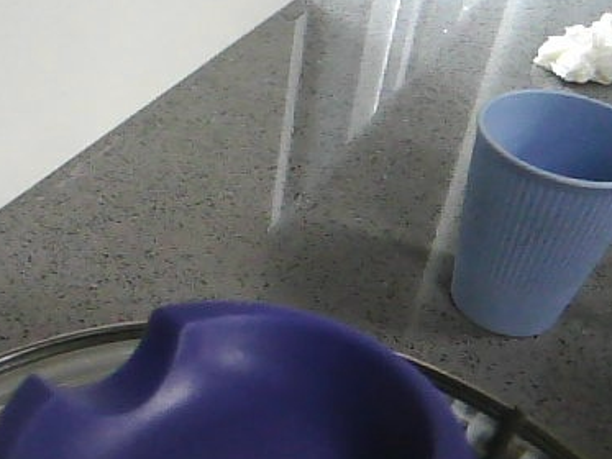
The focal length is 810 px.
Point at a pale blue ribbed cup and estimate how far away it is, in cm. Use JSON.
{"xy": [586, 168], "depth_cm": 40.3}
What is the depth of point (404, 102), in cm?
60.0
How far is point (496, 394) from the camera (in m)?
0.39
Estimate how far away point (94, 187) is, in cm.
48.8
